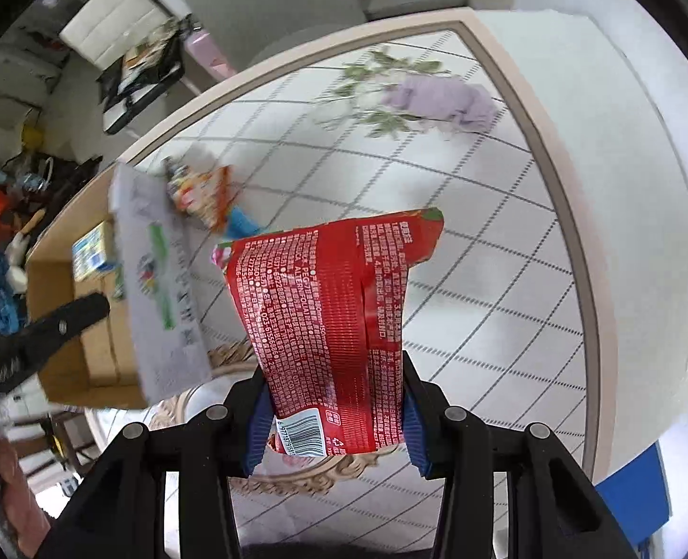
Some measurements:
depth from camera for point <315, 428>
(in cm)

~10.0 centimetres

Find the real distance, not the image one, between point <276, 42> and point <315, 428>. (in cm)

~89.5 centimetres

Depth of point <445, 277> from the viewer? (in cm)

~24.3 centimetres

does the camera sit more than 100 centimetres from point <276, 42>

no

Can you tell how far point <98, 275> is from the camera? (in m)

~0.320 metres

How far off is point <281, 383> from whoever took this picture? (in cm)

~9.3 centimetres

